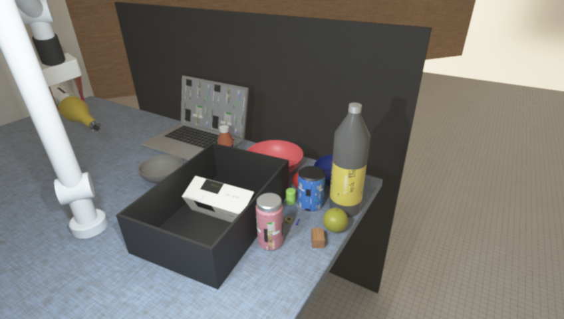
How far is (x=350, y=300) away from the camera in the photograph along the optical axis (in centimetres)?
170.5

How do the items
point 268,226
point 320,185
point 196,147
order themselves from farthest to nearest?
point 196,147, point 320,185, point 268,226

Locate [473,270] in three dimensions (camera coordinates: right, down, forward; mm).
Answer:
(1026, 594, 1857)

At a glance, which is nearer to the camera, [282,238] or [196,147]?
[282,238]

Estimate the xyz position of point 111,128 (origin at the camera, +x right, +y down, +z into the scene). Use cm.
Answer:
(-71.5, -13.0, 145.2)

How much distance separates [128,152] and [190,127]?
0.853ft

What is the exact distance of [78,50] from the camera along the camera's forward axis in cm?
168.0

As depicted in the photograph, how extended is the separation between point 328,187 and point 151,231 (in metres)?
0.54

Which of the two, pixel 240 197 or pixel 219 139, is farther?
pixel 219 139

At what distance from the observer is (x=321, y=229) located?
2.859 ft

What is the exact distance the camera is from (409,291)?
5.725 feet

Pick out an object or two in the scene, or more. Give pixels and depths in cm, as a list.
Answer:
- jar (269, 221): 79.4 cm
- cylinder (290, 196): 97.9 cm
- bowl (159, 167): 115.9 cm
- laptop (203, 118): 139.6 cm

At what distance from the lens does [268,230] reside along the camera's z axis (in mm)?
807

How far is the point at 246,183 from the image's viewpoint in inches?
42.83

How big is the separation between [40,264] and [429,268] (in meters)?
1.76

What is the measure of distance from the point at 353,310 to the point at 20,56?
1597mm

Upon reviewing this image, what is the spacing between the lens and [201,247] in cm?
70.0

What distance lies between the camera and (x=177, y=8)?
158.9 centimetres
